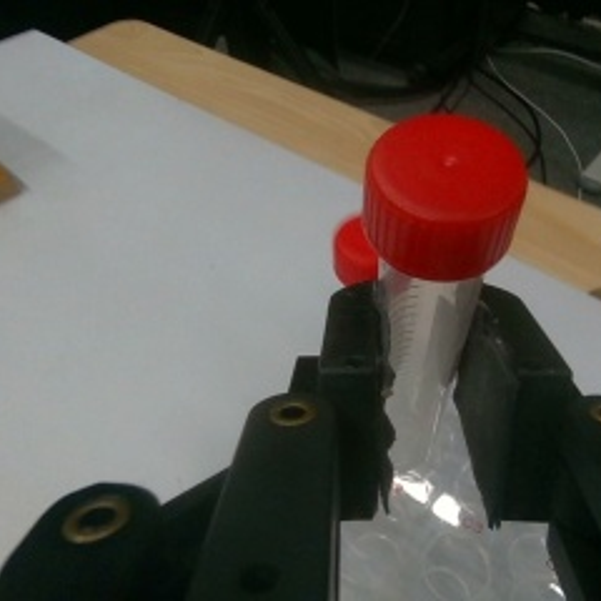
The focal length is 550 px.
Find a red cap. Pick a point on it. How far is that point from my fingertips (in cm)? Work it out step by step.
Where the fingertips would meet: at (410, 331), depth: about 11.2 cm
Red cap: at (446, 171), depth: about 5.4 cm
Forward = object depth - fingertip depth = 5.4 - 11.2 = -5.8 cm
Right of the fingertips: about -0.1 cm
Down from the fingertips: about -1.9 cm
Total distance = sqrt(forward^2 + right^2 + down^2) = sqrt((-5.8)^2 + (-0.1)^2 + (-1.9)^2) = 6.1 cm
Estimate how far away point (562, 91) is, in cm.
162.1
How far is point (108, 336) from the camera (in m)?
0.277
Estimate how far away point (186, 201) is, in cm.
34.4
